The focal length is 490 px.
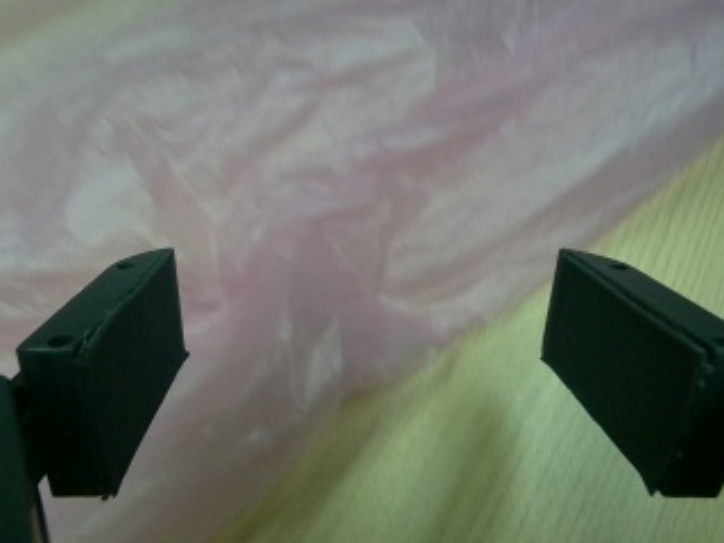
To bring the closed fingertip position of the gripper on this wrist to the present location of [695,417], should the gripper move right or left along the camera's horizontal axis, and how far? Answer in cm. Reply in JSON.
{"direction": "right", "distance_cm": 4.3}

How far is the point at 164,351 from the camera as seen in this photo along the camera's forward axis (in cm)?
9.4

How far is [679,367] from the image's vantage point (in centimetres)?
7.1

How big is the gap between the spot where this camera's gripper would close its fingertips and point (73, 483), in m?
0.067

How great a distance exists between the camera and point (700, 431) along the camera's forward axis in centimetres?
7.0

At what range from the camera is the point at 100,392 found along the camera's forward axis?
2.73 inches

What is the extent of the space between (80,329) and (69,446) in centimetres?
1.8

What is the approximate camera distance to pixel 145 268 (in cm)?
9.0

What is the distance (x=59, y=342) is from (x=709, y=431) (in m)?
0.091

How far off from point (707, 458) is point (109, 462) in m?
0.087

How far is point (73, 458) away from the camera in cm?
6.9

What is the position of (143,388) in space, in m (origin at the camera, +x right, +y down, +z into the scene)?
(-0.039, 0.021, 0.085)

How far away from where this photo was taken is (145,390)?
0.283ft

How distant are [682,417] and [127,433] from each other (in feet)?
0.274

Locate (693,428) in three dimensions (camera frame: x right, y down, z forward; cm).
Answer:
(4.5, 2.2, 7.0)

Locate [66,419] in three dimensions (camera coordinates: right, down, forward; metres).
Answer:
(-0.043, 0.021, 0.067)

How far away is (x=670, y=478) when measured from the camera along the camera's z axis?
0.075m

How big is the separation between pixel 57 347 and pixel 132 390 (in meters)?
0.018

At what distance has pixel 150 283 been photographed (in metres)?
0.086
